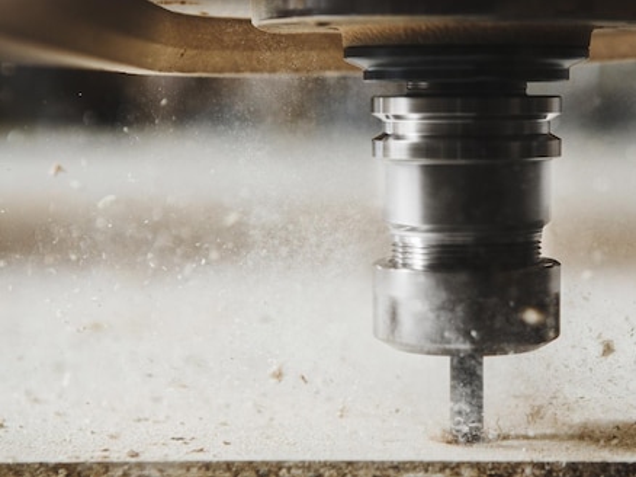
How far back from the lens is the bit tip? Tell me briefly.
Depth: 51 cm.
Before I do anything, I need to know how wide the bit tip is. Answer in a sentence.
I'd say 1 cm.
